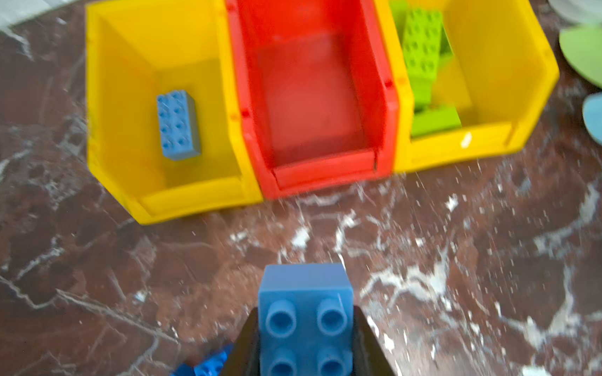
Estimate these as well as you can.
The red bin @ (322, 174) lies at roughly 8.5 inches from the camera.
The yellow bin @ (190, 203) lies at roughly 8.7 inches from the camera.
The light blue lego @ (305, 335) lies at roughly 3.2 inches from the camera.
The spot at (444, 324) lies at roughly 8.7 inches from the camera.
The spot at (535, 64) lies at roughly 7.0 inches from the camera.
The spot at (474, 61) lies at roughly 9.3 inches from the camera.
